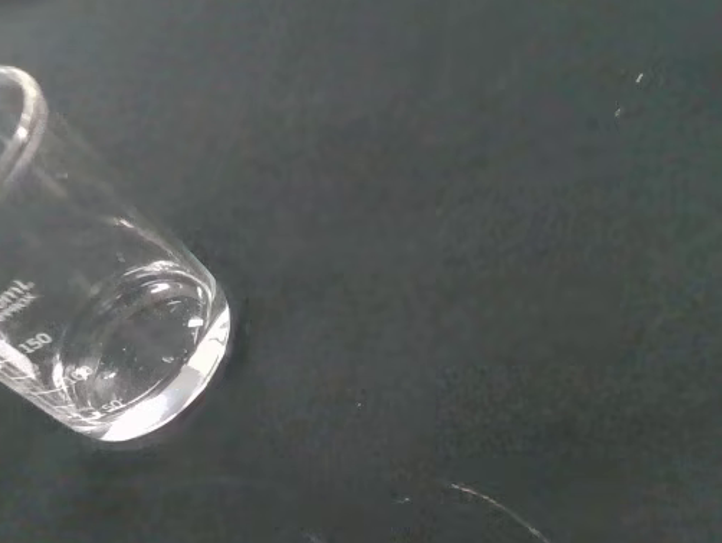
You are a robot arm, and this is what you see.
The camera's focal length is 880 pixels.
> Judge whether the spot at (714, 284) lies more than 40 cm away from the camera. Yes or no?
No.
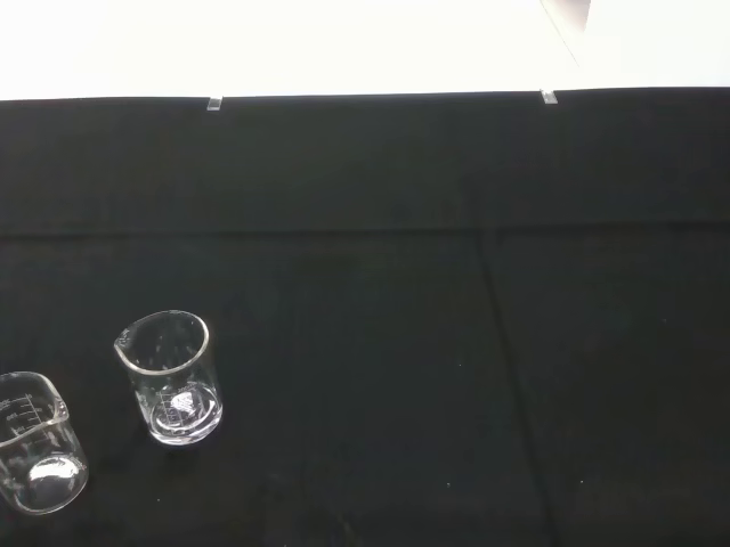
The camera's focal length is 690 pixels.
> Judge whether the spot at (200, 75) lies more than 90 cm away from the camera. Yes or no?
Yes.
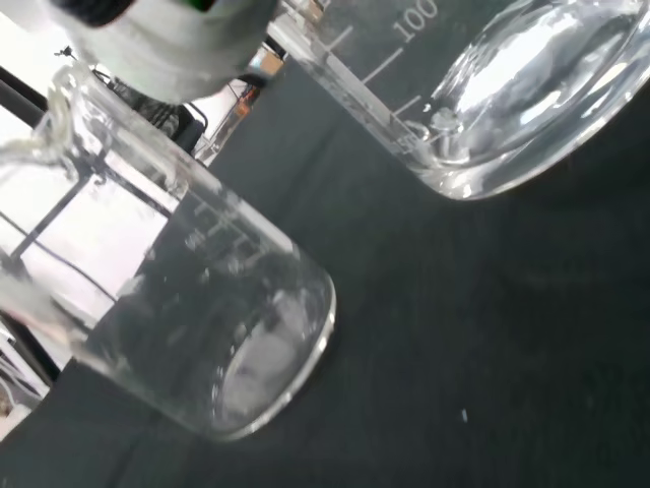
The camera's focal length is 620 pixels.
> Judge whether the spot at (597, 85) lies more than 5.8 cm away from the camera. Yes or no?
Yes.
